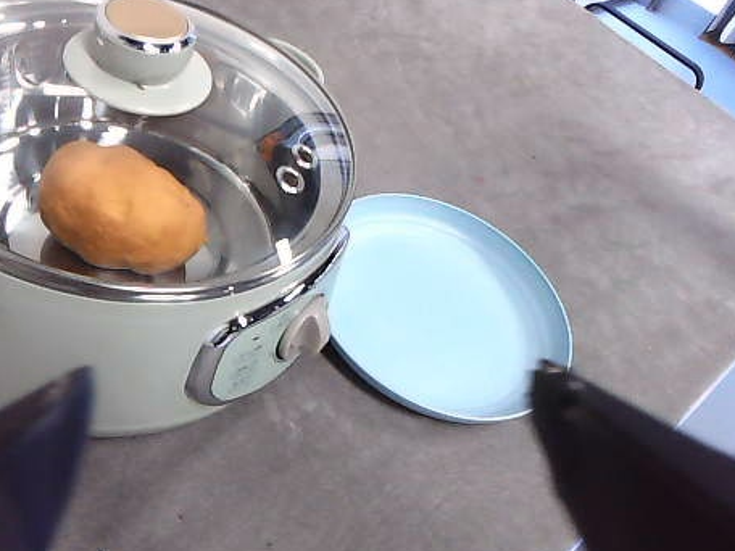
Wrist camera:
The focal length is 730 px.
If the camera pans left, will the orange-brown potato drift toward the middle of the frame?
yes
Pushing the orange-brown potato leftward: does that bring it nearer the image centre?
no
